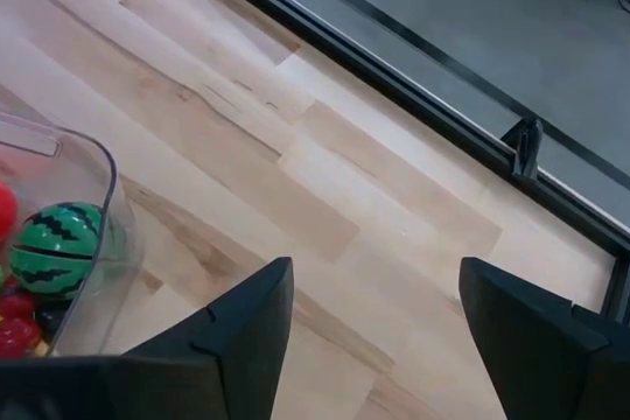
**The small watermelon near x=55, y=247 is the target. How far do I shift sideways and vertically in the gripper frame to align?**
left by 7.3 inches, then down by 1.8 inches

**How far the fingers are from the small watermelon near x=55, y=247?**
~8.5 inches

